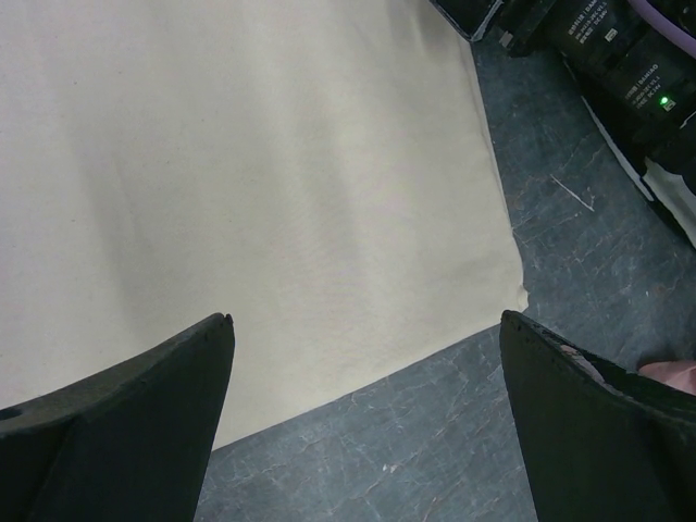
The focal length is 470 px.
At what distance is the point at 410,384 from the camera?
1.201 feet

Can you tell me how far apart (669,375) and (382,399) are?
0.328 meters

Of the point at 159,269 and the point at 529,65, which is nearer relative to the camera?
the point at 159,269

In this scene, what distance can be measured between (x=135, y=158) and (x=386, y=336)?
0.211 m

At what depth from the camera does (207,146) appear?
0.310m

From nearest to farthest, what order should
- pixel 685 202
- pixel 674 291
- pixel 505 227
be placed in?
pixel 505 227, pixel 685 202, pixel 674 291

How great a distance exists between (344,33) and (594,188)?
0.298 metres

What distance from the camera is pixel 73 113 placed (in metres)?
0.279

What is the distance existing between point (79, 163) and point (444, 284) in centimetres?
26.9

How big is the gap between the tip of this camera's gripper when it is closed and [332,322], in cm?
19.4

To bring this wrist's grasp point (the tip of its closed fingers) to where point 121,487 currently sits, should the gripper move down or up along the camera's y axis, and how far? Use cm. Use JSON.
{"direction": "down", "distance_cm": 2.0}

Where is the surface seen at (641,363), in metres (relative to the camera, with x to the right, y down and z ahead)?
(0.318, 0.112, 0.491)

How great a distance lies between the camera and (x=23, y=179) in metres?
0.267

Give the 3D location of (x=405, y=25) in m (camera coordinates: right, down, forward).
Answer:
(0.047, -0.193, 0.381)

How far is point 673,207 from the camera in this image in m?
0.500

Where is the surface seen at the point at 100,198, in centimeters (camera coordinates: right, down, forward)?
(-14.6, -3.7, 28.3)

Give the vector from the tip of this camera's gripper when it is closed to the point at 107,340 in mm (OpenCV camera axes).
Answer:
(-146, 28, 131)

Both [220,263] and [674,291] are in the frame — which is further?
[674,291]

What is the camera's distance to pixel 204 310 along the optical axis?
30.4 cm

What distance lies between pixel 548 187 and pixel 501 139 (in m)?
0.070

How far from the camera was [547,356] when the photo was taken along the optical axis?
4.13 inches

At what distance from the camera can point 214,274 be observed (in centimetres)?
30.8

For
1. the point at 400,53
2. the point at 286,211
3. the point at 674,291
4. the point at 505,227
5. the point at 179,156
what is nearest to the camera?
the point at 179,156

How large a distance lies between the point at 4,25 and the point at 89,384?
0.899 ft

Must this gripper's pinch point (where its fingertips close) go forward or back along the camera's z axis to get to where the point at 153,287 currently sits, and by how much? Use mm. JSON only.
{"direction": "forward", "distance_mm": 143}

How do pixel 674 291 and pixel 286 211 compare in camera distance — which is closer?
pixel 286 211

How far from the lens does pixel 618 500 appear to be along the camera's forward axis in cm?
7.5
